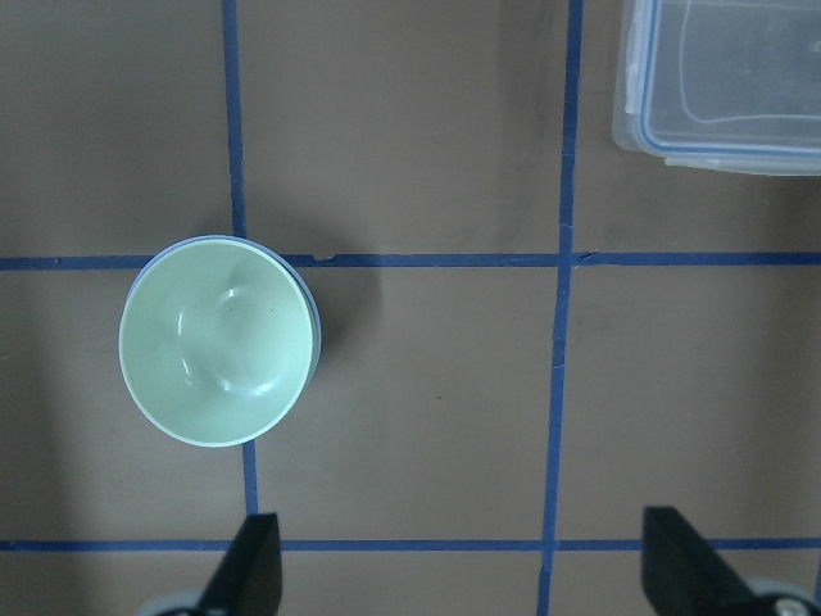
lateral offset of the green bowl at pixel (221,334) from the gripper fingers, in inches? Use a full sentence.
For the fingers to line up with the green bowl at pixel (221,334), the hand should shift 6.3 inches left.
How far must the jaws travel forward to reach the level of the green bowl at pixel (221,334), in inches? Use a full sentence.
The axial distance from the jaws to the green bowl at pixel (221,334) is 11.4 inches.
